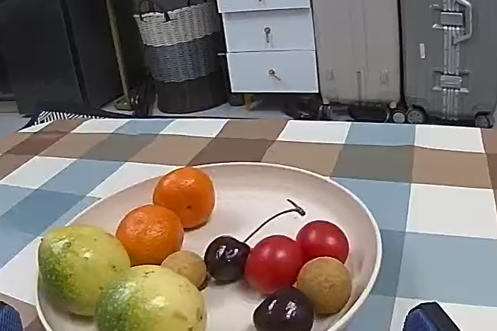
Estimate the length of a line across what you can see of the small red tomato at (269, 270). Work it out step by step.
Real size ≈ 3.2 cm
Edges: (258, 291), (288, 237)
Apparent size = √((288 − 258)² + (291 − 237)²) = 62 px
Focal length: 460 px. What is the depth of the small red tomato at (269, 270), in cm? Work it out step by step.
Depth = focal length × real size / apparent size = 460 × 3.2 / 62 = 23.7 cm
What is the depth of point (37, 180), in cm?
43.6
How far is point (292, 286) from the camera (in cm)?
21.3
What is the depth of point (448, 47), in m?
1.296
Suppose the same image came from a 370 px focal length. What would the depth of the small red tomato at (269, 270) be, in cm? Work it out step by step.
Depth = focal length × real size / apparent size = 370 × 3.2 / 62 = 19.1 cm
